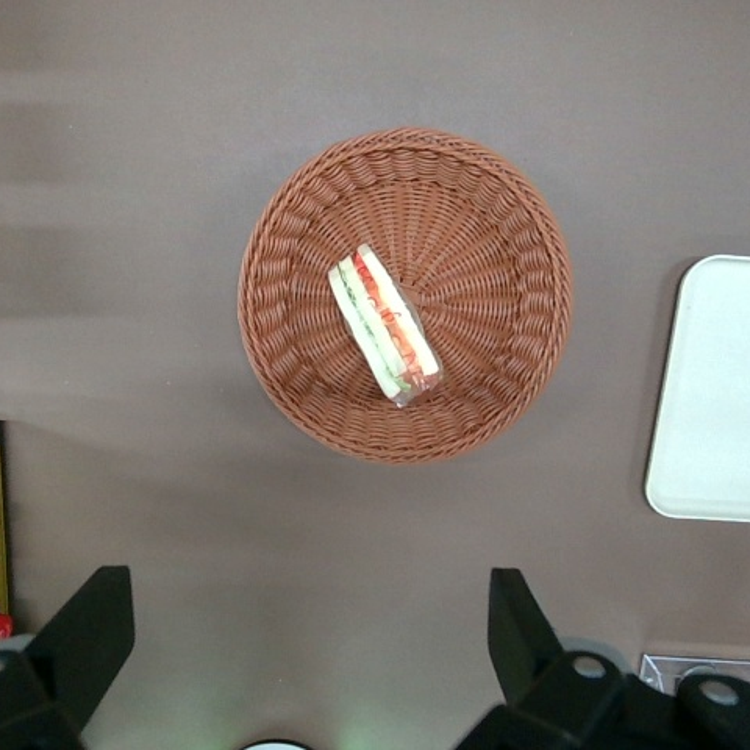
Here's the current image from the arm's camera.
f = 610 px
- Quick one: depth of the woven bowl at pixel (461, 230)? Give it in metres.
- 0.557 metres.
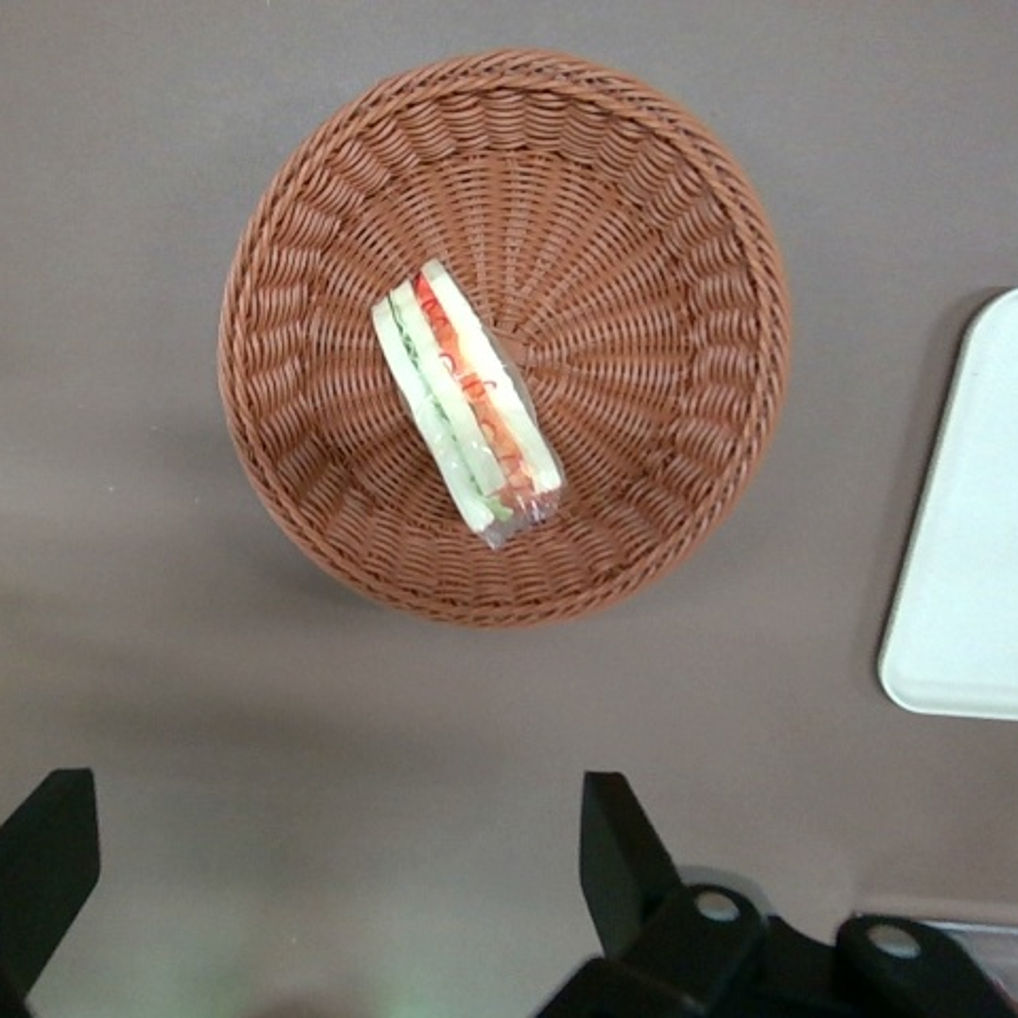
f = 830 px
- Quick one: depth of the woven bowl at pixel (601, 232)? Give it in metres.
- 0.440 metres.
